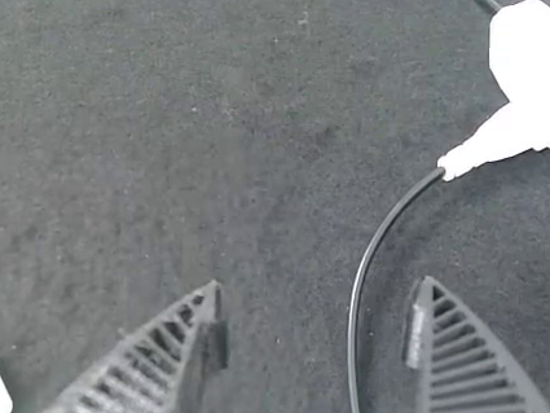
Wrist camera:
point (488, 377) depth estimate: 99 mm
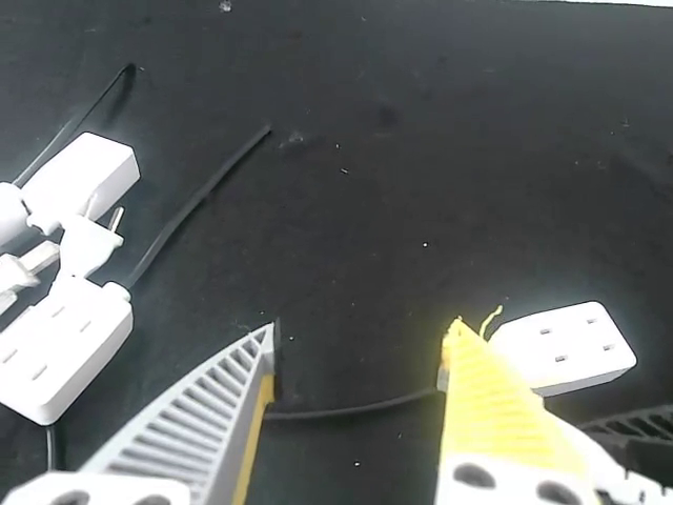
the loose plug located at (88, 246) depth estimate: 205 mm
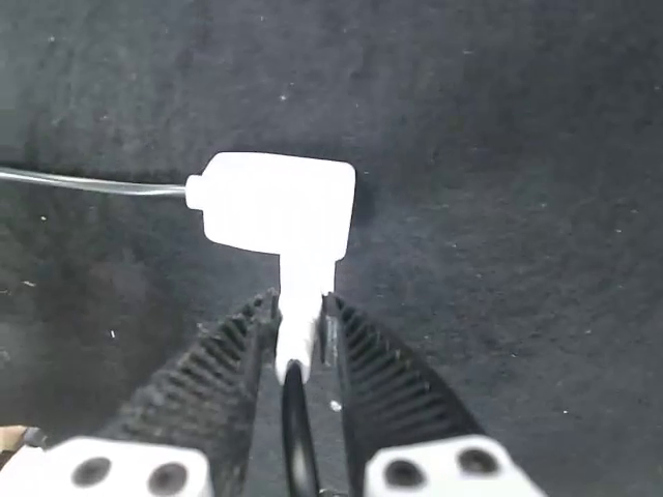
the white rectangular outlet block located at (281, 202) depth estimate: 137 mm
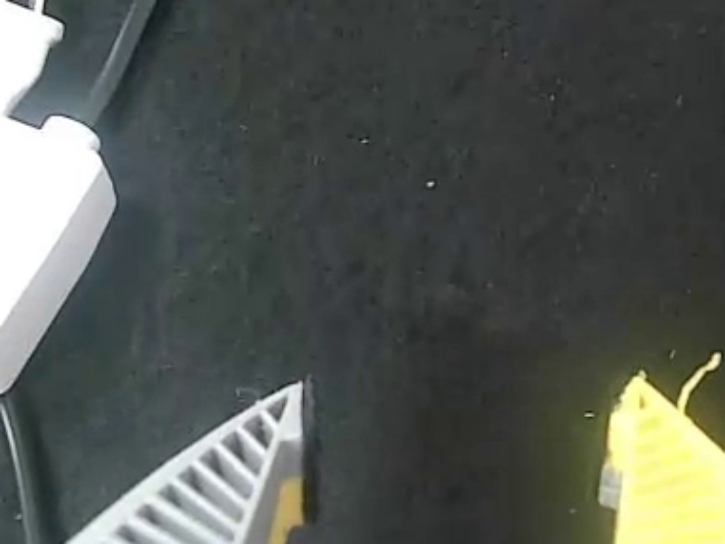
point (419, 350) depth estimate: 161 mm
